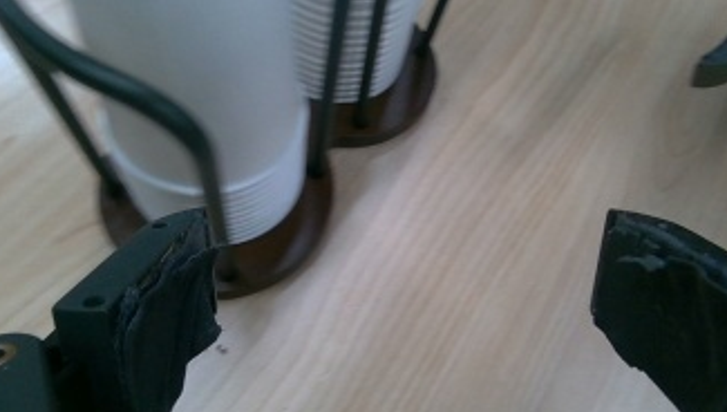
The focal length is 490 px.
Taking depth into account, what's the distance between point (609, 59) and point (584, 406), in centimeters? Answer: Roughly 22.3 centimeters
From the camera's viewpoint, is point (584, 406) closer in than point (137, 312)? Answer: No
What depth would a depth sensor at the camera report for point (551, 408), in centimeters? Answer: Roughly 21.0 centimeters
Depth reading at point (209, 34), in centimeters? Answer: Roughly 12.2 centimeters
